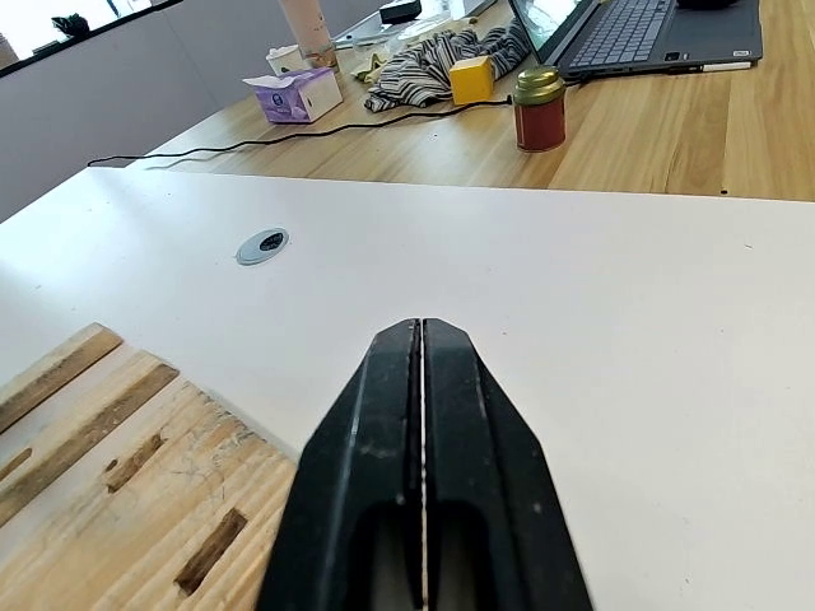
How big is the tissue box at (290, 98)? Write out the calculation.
True size ≈ 15.1 cm
Endpoints: (260, 104), (339, 91)
Size in pixels = sqrt((339 - 260)^2 + (104 - 91)^2) = 80 px
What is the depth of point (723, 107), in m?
0.389
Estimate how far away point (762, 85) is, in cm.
39.8
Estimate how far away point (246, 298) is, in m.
0.366
